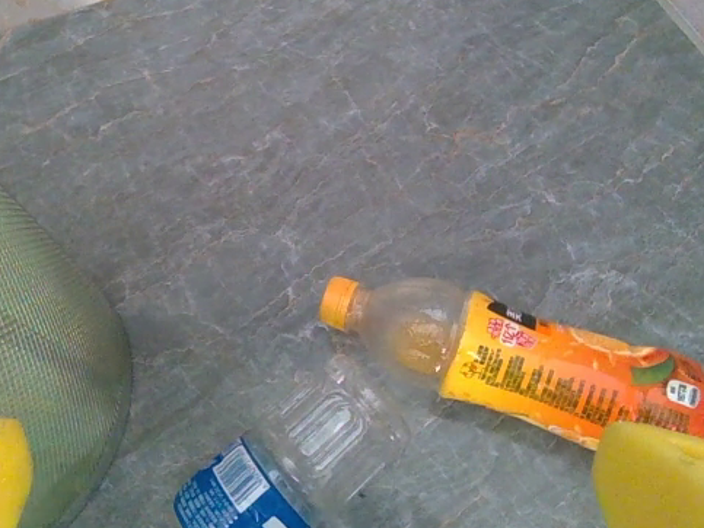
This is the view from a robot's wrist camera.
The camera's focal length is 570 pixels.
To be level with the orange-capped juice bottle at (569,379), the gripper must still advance 157mm.
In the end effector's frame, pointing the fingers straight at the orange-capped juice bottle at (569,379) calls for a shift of 131mm to the right and 120mm down.
